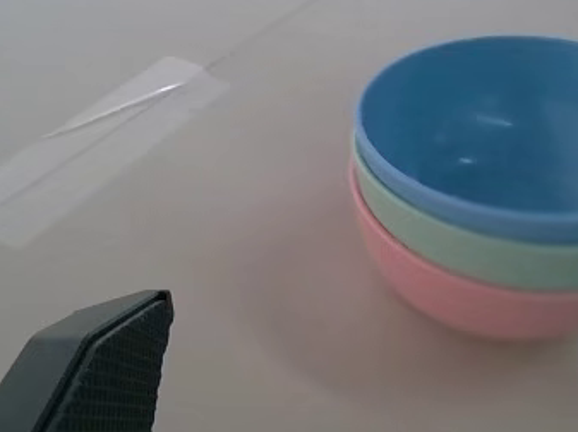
Question: More than 70 centimetres between the camera and the blue bowl at column 527, row 138? (Y/N)
Answer: N

Question: What's the straight distance from the spot at column 247, row 31 over to the pink bowl at column 474, row 299? (in centimetres)
Answer: ~30.6 centimetres

Question: Tell me how far into the scene the pink bowl at column 474, row 299 sits, measured from the camera. (in centimetres)
Answer: ~22.6 centimetres

Question: Who's closer to the camera, the green bowl at column 510, row 251 or the spot at column 247, row 31?
Answer: the green bowl at column 510, row 251

